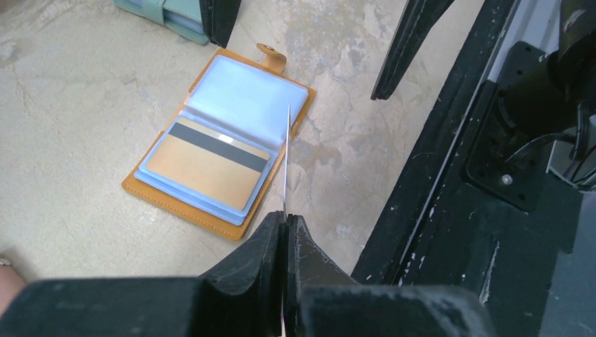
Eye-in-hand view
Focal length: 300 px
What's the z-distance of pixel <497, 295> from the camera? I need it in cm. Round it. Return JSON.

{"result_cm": 24}

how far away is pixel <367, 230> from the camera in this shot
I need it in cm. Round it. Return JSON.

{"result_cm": 26}

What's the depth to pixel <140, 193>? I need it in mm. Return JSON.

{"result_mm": 236}

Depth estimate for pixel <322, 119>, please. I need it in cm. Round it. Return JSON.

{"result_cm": 29}

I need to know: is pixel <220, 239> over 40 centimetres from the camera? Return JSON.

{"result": false}

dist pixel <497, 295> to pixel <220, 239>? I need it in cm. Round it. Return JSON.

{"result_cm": 23}

